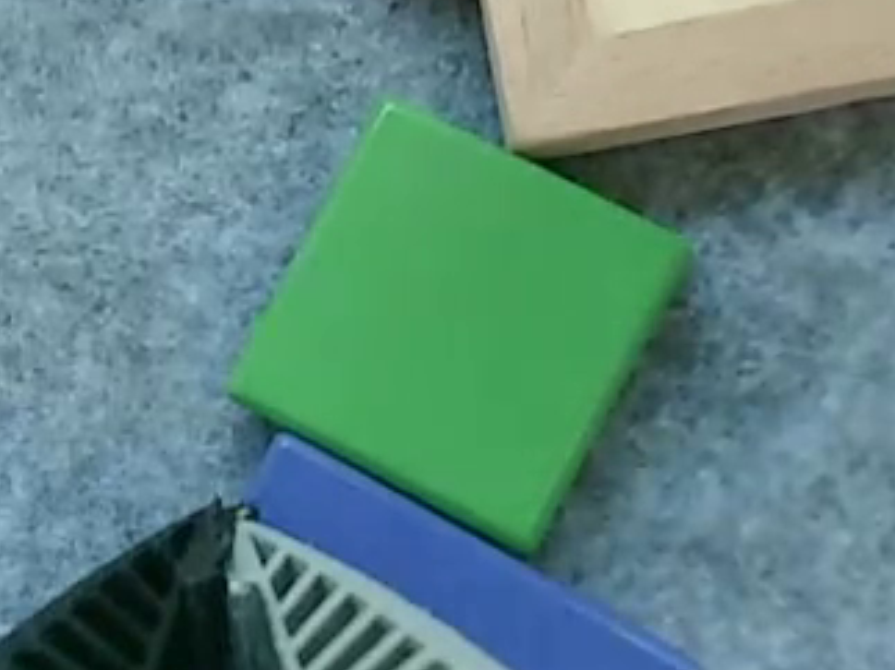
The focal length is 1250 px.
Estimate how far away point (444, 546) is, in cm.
12.3
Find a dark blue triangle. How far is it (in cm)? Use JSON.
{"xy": [561, 638], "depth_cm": 12.1}
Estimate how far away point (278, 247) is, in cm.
13.8
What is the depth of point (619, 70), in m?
0.127
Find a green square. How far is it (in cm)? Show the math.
Position in the image: (455, 325)
Endpoints: (305, 239), (613, 402)
Span in the image = sqrt((613 - 305)**2 + (402 - 239)**2) = 348 px
Real span ~ 3.5 cm
Distance = focal length * real span / span in the image = 1250 * 3.5 / 348 = 12.6 cm
